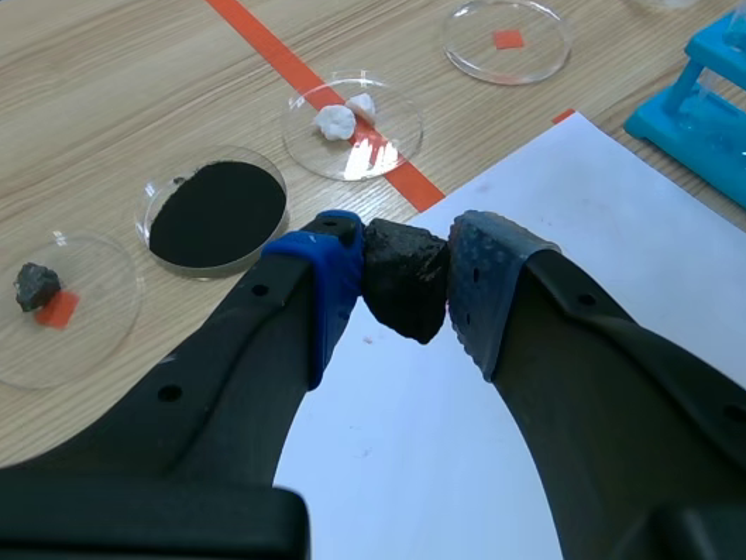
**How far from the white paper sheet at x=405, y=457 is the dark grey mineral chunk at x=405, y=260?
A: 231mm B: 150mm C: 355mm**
B: 150mm

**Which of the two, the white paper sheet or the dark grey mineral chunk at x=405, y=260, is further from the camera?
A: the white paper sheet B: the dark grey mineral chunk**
A: the white paper sheet

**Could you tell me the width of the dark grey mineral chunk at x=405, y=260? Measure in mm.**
21mm

